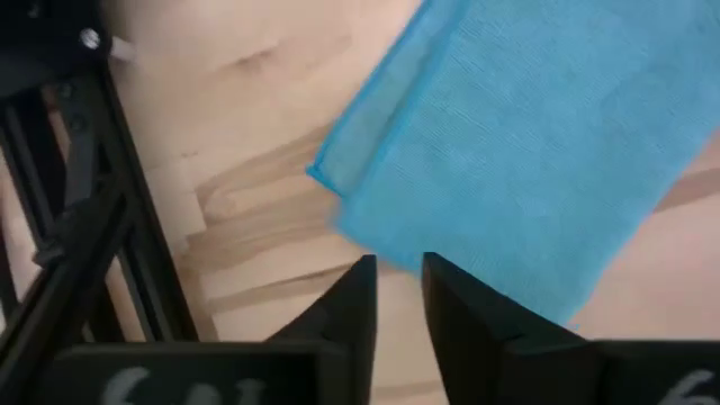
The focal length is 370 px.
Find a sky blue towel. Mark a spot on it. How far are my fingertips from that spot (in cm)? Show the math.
Where the fingertips would meet: pixel (397, 270), depth ~ 11.0 cm
Sky blue towel: pixel (551, 122), depth ~ 18.9 cm
Forward = object depth - fingertip depth = 18.9 - 11.0 = 7.9 cm
Right of the fingertips ~ 8.8 cm
Down from the fingertips ~ -6.3 cm
Distance = sqrt(forward**2 + right**2 + down**2) = sqrt(7.9**2 + 8.8**2 + (-6.3)**2) = 13.4 cm
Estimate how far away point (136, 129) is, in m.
0.233
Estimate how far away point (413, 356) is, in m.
0.217
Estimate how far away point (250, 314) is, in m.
0.233
